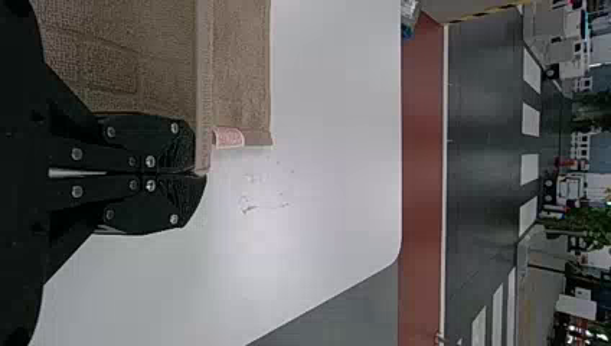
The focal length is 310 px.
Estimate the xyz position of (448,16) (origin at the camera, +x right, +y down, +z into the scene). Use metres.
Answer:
(1.122, -1.255, 2.512)

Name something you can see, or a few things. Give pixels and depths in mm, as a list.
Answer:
- small label (229,137): 271 mm

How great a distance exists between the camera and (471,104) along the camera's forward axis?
3.43 metres

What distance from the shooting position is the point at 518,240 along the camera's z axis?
5596mm

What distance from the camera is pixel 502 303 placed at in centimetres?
481.3

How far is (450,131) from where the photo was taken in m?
2.96

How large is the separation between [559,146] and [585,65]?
3.94m

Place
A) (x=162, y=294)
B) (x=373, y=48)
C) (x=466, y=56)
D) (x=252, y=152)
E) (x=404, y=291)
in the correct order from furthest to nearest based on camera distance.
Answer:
(x=466, y=56) → (x=404, y=291) → (x=373, y=48) → (x=252, y=152) → (x=162, y=294)

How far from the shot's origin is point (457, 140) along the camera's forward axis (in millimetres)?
3100

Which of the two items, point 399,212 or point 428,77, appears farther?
point 428,77

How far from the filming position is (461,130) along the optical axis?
3187 mm

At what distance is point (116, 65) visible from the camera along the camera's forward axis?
0.23m

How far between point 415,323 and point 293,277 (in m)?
2.58

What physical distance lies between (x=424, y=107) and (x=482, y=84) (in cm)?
170.0

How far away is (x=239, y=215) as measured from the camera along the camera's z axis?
307 millimetres

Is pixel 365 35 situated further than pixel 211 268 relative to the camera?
Yes

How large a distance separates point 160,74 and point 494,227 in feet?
16.40

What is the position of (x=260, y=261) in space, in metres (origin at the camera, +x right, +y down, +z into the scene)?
(-0.052, 0.094, 0.325)
